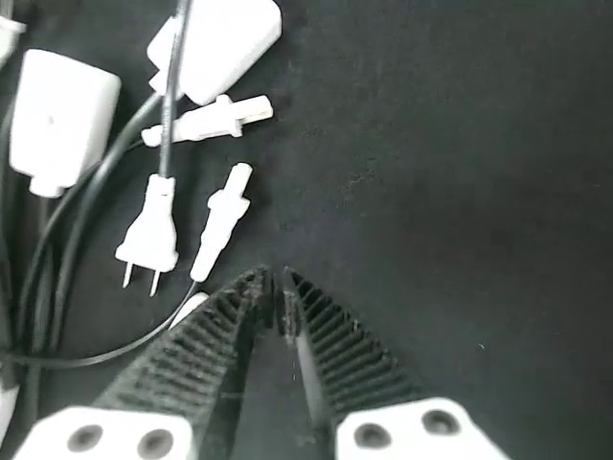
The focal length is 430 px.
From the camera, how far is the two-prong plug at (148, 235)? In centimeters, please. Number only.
17.9
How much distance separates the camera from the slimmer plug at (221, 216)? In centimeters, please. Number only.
17.8
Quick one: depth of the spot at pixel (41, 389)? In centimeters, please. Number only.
20.0
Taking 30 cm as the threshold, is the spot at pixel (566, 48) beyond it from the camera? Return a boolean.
false
